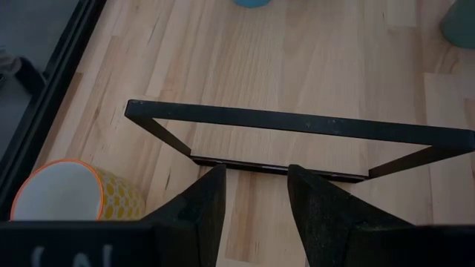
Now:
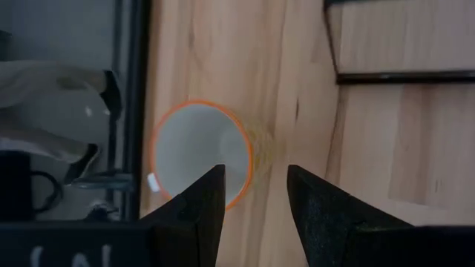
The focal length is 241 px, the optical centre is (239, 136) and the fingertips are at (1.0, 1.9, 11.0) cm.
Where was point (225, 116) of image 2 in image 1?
[93, 179]
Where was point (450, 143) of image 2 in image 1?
[264, 214]
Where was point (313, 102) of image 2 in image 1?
[180, 177]
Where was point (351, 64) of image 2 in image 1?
[198, 152]
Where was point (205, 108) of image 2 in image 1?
[80, 166]
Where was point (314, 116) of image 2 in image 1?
[178, 187]
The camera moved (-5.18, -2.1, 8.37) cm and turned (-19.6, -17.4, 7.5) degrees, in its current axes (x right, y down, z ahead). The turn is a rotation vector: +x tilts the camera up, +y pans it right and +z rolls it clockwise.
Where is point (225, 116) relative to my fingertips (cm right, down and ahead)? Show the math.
Match in image 1: (93, 179)
Lens distortion: small
With the camera's turn undone = (93, 179) rotated by (19.6, 17.4, -7.5) degrees = (182, 107)
Disparity in x = 182 − 225 = -43 px
Pixels from centre = 182 − 239 = -57 px
Depth = (focal length × move right − pixels from centre × move ahead) ÷ disparity = (241 × (-5.18) − (-57) × 8.37) ÷ (-43) = (-1248.38 − (-477.09)) ÷ (-43) = -771.29 ÷ (-43) = 17.9 cm
Right of the camera = (x − centre x) × depth ÷ focal length = (225 − 239) × 17.9 ÷ 241 = -1.0 cm
Down from the camera = (y − centre y) × depth ÷ focal length = (116 − 136) × 17.9 ÷ 241 = -1.5 cm
From the fingertips = (right, down, depth) − fingertips = (-1.0, -1.5, 17.9) − (1.0, 1.9, 11.0) = (-2.0, -3.4, 6.9) cm
Would closing now pinch that exact spot? no
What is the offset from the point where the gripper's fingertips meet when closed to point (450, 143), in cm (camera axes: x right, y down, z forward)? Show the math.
Match in image 1: (264, 214)
Lens distortion: small
With the camera's turn undone = (264, 214) rotated by (19.6, 17.4, -7.5) degrees = (345, 122)
Disparity in x = 345 − 450 = -105 px
Pixels from centre = 345 − 239 = 106 px
Depth = (focal length × move right − pixels from centre × move ahead) ÷ disparity = (241 × (-5.18) − 106 × 8.37) ÷ (-105) = (-1248.38 − 887.22) ÷ (-105) = -2135.6 ÷ (-105) = 20.3 cm
Right of the camera ≈ 18.1 cm
Down from the camera ≈ 0.6 cm
From the fingertips = (right, down, depth) − fingertips = (18.1, 0.6, 20.3) − (1.0, 1.9, 11.0) = (17.1, -1.3, 9.3) cm
Would closing now pinch that exact spot? no
